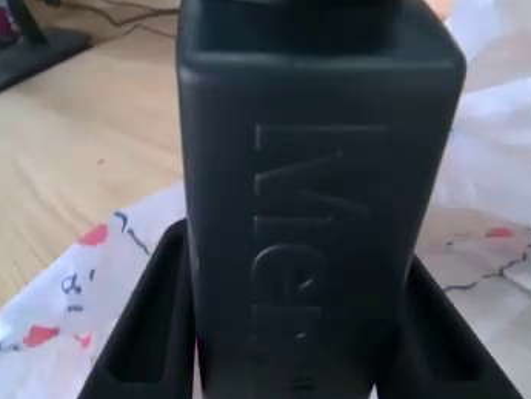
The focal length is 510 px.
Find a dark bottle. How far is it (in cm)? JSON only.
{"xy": [322, 67], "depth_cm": 5.7}
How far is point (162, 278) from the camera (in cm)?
10.1
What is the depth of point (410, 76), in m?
0.057
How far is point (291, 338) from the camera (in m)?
0.087
